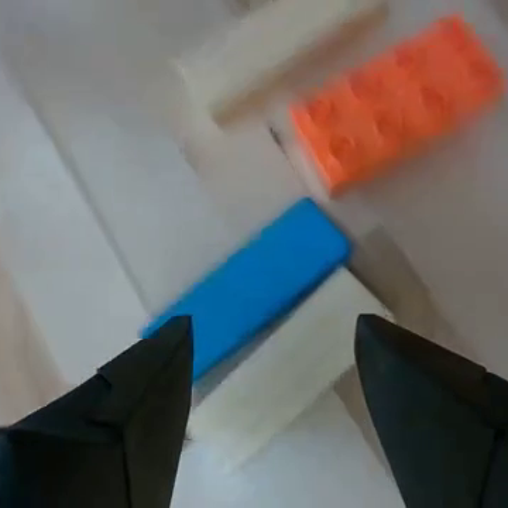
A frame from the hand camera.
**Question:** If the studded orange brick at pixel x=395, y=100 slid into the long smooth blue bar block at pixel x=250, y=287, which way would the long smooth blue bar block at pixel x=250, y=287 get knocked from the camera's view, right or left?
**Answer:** left

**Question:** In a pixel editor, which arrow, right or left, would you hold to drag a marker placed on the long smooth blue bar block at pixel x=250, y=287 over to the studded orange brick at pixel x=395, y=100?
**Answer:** right

